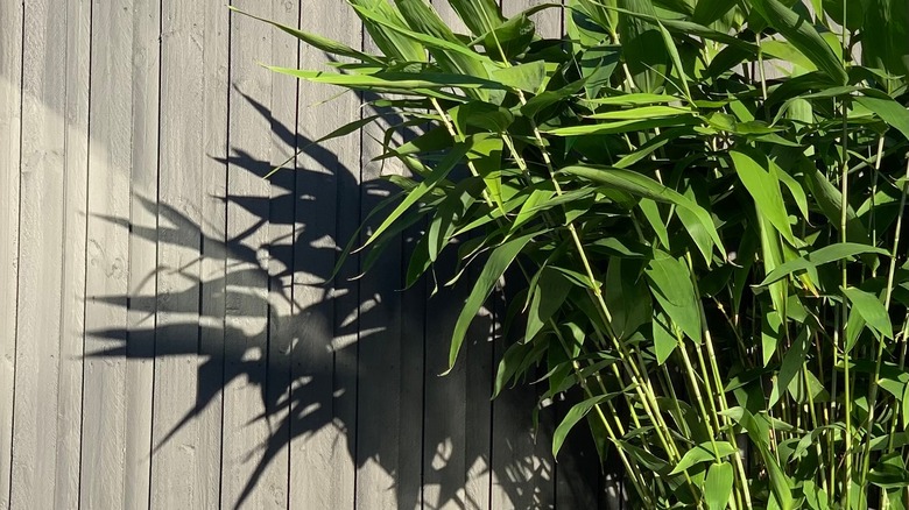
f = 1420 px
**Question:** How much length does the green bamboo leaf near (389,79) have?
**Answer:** 0.28 m

